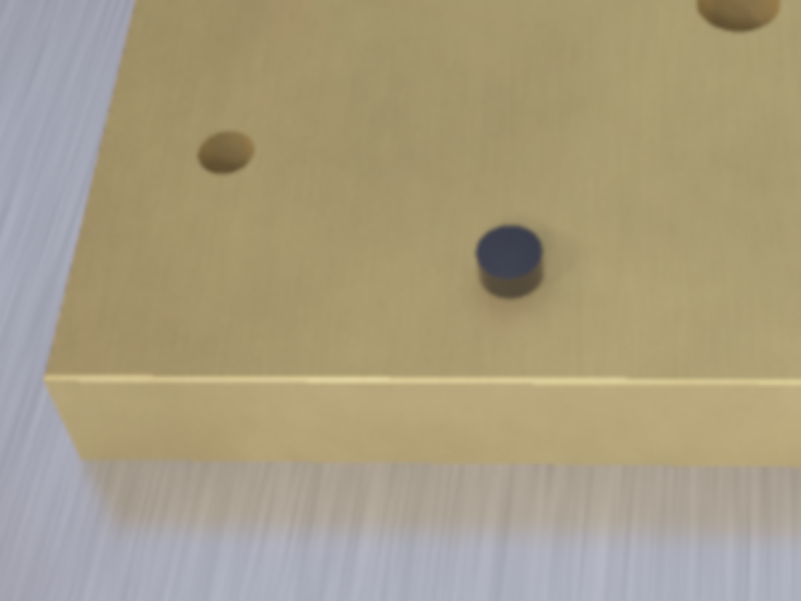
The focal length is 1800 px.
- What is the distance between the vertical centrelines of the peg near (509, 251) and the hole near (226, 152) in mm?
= 63
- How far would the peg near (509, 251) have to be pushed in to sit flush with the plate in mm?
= 6
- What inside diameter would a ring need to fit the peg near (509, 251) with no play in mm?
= 12
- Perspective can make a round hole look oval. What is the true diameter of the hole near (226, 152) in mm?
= 11
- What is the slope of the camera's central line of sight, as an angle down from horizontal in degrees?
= 53
